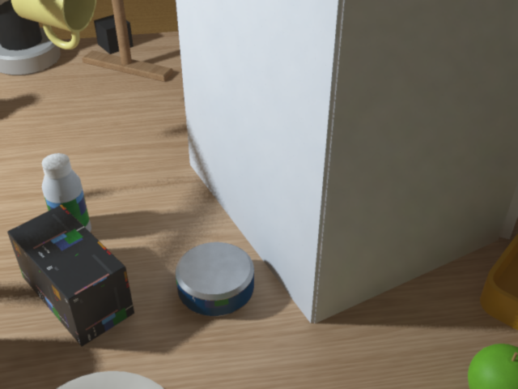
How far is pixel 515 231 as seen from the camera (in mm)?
787

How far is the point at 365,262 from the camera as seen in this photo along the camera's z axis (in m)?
0.66

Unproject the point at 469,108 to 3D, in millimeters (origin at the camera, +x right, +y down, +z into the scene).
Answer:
(194, -80, 592)

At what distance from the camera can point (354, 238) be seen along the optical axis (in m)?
0.62

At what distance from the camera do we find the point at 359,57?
487 mm

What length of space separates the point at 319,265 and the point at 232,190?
0.605 ft

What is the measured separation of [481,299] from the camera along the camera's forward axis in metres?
0.70

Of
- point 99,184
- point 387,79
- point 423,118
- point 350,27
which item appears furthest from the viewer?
point 99,184

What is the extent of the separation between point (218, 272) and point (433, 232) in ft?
0.77

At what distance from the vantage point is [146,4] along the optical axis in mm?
2966

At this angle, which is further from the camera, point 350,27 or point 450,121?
point 450,121

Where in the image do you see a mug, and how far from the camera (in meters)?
[55,16], 0.794 meters

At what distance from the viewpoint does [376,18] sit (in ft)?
1.55

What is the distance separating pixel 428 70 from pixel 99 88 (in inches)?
25.52

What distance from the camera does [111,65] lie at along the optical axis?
3.543ft

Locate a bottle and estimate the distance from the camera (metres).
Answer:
[64,187], 0.723 metres

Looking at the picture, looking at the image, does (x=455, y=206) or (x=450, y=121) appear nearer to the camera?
(x=450, y=121)

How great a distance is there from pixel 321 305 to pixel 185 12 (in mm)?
355

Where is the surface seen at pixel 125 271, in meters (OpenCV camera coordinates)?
(-0.134, 0.077, 0.644)
